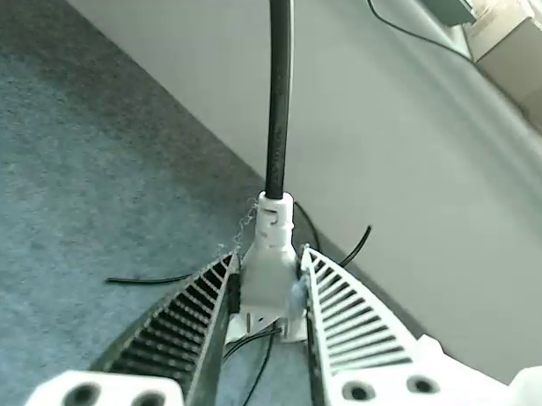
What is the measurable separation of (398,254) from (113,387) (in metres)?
0.498

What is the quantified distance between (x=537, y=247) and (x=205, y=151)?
0.399 m

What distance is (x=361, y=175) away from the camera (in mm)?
475

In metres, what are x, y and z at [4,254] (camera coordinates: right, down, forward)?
(-0.198, 0.038, 0.298)

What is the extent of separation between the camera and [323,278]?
10.7 cm

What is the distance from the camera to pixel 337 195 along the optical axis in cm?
50.2

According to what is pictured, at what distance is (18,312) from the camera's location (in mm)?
284

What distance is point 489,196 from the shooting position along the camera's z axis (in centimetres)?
43.6

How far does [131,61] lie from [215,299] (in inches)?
17.79

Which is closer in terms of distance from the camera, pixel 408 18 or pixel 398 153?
pixel 408 18

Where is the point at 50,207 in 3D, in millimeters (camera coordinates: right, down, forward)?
(-185, 4, 336)

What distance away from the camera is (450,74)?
1.211ft

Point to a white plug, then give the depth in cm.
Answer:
(270, 228), 11.1 cm

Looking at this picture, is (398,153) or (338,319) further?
(398,153)

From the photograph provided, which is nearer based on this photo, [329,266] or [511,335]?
[329,266]

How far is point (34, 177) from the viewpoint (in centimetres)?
34.2

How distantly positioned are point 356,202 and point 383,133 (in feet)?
0.328

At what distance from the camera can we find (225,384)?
1.149ft
